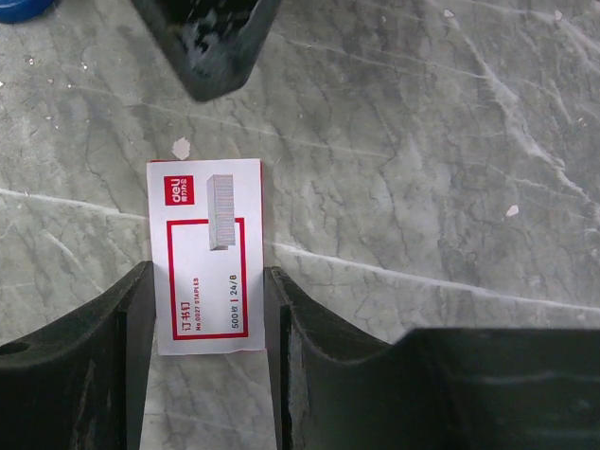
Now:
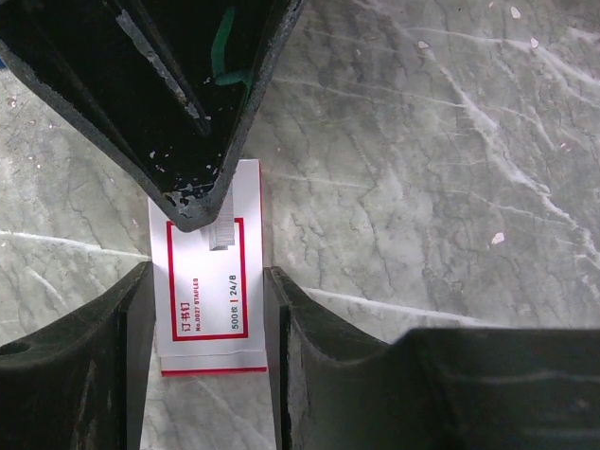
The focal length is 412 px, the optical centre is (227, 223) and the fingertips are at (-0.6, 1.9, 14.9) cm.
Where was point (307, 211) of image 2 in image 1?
[327, 179]
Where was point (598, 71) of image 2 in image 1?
out of view
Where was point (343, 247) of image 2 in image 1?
[361, 216]
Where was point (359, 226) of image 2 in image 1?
[378, 196]
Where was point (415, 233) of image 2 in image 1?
[433, 204]
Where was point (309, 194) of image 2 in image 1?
[330, 162]
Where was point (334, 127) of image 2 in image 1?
[357, 95]
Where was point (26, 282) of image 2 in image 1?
[42, 245]
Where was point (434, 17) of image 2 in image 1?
out of view
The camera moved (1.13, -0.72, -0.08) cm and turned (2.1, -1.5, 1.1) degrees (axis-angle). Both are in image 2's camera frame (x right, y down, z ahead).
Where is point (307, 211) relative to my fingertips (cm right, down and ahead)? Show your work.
Match in image 1: (327, 179)
Lens distortion: small
With the camera's turn undone = (327, 179) rotated by (-2.1, 1.5, -1.1) degrees = (337, 192)
Disparity in x = 337 - 307 = 30 px
Pixels from centre = 337 - 227 = 110 px
Depth = (focal length · move right - pixels from centre · move ahead) / disparity = (412 · 1.13 - 110 · (-0.08)) / 30 = (465.56 - (-8.8)) / 30 = 474.36 / 30 = 15.8 cm
Right of the camera = (x - centre x) · depth / focal length = (307 - 227) · 15.8 / 412 = 3.1 cm
Down from the camera = (y - centre y) · depth / focal length = (211 - 223) · 15.8 / 412 = -0.5 cm
From the fingertips = (right, down, depth) - fingertips = (3.1, -0.5, 15.8) - (-0.6, 1.9, 14.9) = (3.7, -2.4, 0.9) cm
If I closed now, would that point be between the fingertips? no
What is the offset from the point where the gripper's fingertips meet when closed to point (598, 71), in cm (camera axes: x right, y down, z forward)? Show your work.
Match in image 1: out of view, so can't triangulate
Depth ≈ 15.5 cm
Right of the camera ≈ 14.1 cm
Down from the camera ≈ -5.8 cm
From the fingertips = (right, down, depth) - fingertips = (14.1, -5.8, 15.5) - (-0.6, 1.9, 14.9) = (14.7, -7.7, 0.6) cm
If I closed now, would that point be between the fingertips? no
